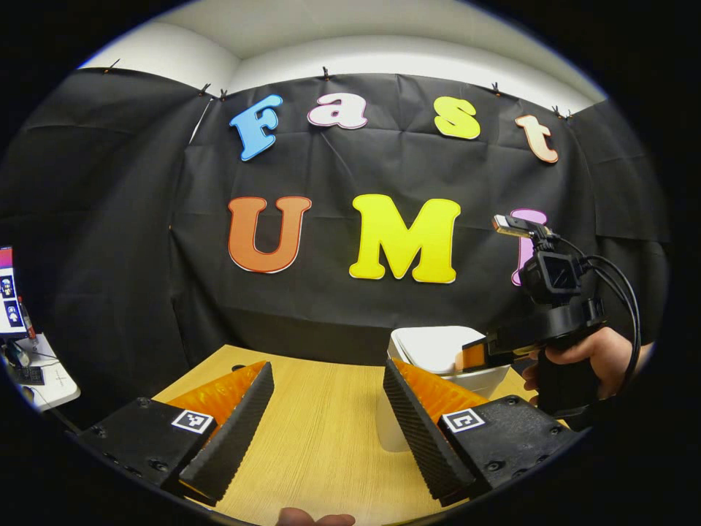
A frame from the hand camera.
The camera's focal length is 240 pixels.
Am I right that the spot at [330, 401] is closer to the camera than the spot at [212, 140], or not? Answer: Yes.
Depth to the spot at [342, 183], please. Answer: About 65.8 cm.
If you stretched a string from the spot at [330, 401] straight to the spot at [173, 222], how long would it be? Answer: About 85.9 cm.
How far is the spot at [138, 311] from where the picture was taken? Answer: About 53.9 cm.
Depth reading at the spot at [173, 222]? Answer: About 68.1 cm.
